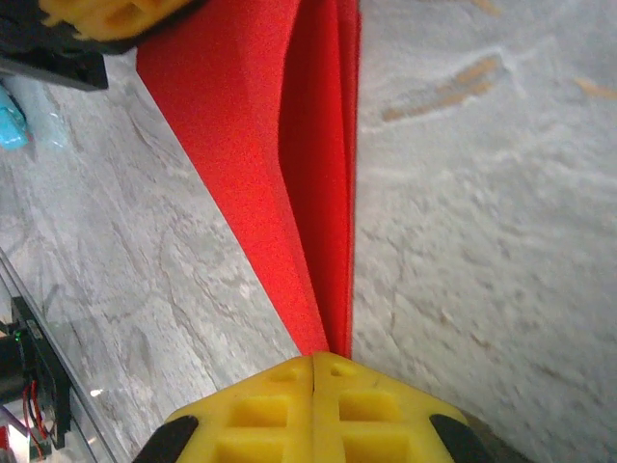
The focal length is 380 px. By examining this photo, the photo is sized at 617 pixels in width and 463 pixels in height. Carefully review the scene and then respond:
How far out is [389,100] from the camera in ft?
0.253

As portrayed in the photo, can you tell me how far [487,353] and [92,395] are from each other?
0.920ft

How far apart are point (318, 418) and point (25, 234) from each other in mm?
434

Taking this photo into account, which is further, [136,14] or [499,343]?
[136,14]

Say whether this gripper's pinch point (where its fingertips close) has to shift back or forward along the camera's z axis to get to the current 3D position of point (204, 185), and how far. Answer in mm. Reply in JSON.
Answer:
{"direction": "forward", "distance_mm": 37}

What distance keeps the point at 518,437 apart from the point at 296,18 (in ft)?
0.310

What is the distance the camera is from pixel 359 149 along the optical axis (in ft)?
0.273

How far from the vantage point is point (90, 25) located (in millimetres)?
101

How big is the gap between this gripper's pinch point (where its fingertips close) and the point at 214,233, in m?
0.060

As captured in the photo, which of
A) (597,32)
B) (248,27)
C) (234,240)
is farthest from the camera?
(234,240)

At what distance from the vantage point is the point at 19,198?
38.7 centimetres

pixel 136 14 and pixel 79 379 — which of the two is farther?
pixel 79 379

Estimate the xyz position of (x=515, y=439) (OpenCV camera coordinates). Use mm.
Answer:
(36, 36, 66)

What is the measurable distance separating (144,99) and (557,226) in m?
0.158

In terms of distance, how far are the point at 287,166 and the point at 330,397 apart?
53 mm

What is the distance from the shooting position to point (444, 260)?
0.235ft

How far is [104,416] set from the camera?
0.789 feet

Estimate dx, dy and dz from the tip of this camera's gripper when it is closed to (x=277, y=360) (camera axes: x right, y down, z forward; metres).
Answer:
(-0.011, 0.002, 0.017)

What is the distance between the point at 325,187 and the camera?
85mm

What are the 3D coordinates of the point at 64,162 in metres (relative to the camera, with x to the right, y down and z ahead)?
(-0.169, -0.048, 0.256)

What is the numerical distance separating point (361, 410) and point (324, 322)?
0.076 feet

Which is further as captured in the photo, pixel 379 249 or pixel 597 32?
pixel 379 249

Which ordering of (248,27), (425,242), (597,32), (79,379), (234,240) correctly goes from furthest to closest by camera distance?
(79,379), (234,240), (248,27), (425,242), (597,32)

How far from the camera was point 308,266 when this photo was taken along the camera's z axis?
0.092 metres

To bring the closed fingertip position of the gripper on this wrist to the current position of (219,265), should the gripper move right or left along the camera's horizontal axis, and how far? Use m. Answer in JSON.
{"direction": "left", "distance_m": 0.032}

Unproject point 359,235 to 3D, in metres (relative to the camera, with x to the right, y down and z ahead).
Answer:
(0.011, 0.001, 0.086)

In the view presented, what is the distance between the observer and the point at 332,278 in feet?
0.287
